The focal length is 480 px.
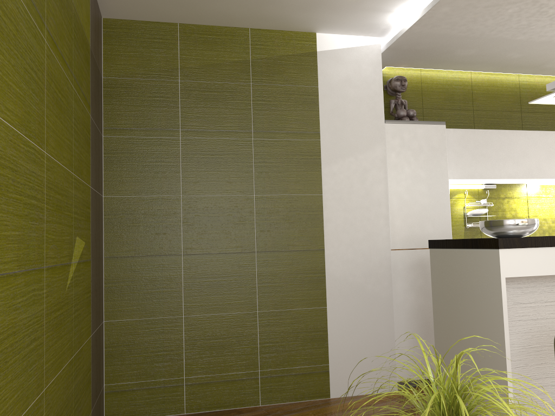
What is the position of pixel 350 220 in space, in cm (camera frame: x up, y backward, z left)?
(-10, -365, -56)

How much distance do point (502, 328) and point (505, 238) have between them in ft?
1.45

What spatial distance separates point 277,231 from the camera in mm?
3516

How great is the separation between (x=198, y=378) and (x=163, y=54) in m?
2.29

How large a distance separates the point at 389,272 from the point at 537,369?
1.27 meters

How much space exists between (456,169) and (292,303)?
71.1 inches

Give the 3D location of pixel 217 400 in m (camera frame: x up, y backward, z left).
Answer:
(-1.33, -3.33, 0.42)

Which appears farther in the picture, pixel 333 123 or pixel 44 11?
pixel 333 123

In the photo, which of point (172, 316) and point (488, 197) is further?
point (488, 197)

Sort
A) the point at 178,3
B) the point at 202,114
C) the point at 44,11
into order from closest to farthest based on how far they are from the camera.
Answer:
the point at 44,11
the point at 178,3
the point at 202,114

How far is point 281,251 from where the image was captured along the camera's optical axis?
351 cm

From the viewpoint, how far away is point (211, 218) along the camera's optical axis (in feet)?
11.2

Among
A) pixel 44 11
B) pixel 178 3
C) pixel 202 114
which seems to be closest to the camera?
pixel 44 11

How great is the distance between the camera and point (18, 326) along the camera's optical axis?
4.57 feet

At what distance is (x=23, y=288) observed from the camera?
1445mm

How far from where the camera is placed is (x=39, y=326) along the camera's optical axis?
163cm

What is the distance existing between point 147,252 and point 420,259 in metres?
2.06

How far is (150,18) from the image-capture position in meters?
3.38

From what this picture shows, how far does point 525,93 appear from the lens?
4.65 metres

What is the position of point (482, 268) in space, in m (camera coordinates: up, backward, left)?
(-0.32, -2.51, -1.07)

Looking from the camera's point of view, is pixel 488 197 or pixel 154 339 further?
pixel 488 197

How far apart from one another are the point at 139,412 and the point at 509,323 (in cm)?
238

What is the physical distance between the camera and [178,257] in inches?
132
